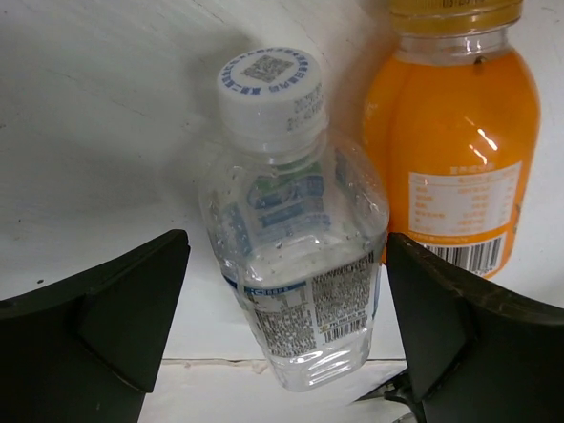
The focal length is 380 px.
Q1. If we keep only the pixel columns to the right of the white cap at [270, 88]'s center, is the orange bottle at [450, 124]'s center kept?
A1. yes

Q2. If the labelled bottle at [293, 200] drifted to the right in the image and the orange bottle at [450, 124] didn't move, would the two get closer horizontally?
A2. yes

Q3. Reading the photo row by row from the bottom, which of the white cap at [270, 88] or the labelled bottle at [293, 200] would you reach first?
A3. the labelled bottle

